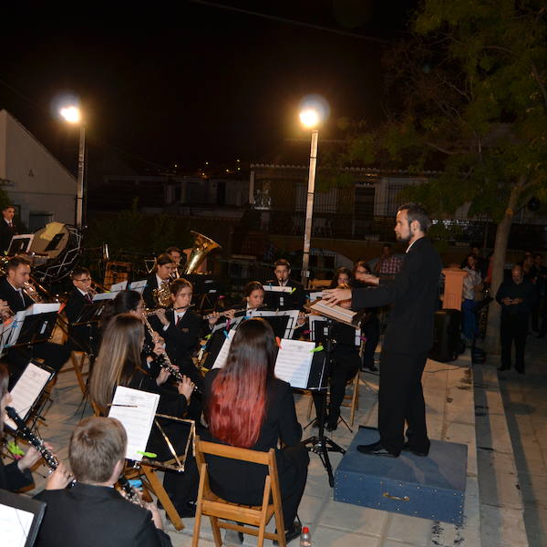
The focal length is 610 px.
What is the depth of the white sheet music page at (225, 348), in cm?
534.4
